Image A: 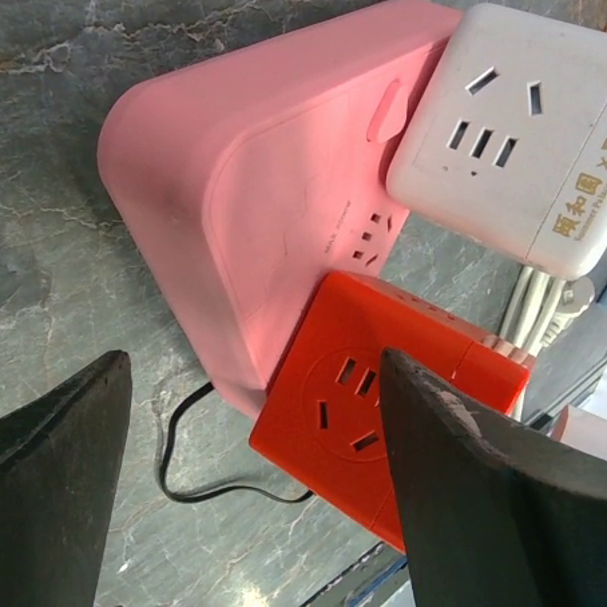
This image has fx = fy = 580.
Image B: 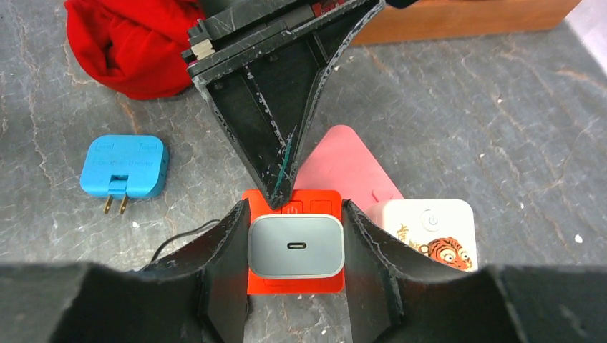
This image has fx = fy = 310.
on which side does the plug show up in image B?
Left
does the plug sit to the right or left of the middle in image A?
Right
